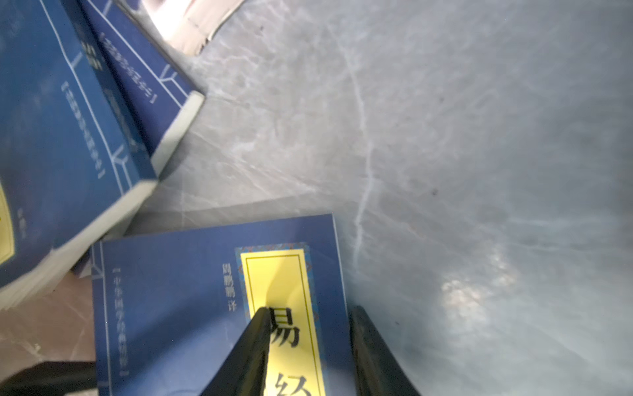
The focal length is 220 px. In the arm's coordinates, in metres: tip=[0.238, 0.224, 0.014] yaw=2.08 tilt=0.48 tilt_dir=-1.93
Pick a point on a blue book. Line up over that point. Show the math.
Blue book: at (181, 287)
Spot straight below the gripper: (306, 319)
Gap right in the image ~ -0.061 m
Gap up in the image ~ 0.006 m
Image right, in the arm's axes = (cos(yaw), sin(yaw)) = (cos(2.08), sin(2.08)) = (-0.487, 0.873)
Image up, in the arm's axes = (-sin(yaw), cos(yaw)) = (-0.873, -0.487)
Move = gap right * image right + gap up * image up = -0.061 * (-0.487, 0.873) + 0.006 * (-0.873, -0.487) = (0.024, -0.056) m
Goal = tip + move = (0.238, 0.224) + (0.024, -0.056) = (0.262, 0.168) m
Length of the move = sqrt(0.024**2 + (-0.056)**2) = 0.061 m
Lined up before the move (within 0.02 m)? 0.061 >= 0.02, so no
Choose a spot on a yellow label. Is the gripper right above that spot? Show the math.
Yellow label: at (275, 274)
Spot straight below the gripper: (306, 319)
Gap right in the image ~ -0.013 m
Gap up in the image ~ 0.018 m
Image right, in the arm's axes = (cos(yaw), sin(yaw)) = (cos(2.08), sin(2.08)) = (-0.487, 0.873)
Image up, in the arm's axes = (-sin(yaw), cos(yaw)) = (-0.873, -0.487)
Move = gap right * image right + gap up * image up = -0.013 * (-0.487, 0.873) + 0.018 * (-0.873, -0.487) = (-0.009, -0.020) m
Goal = tip + move = (0.238, 0.224) + (-0.009, -0.020) = (0.229, 0.204) m
Length of the move = sqrt((-0.009)**2 + (-0.020)**2) = 0.022 m
Lined up (within 0.02 m)? 0.022 >= 0.02, so no
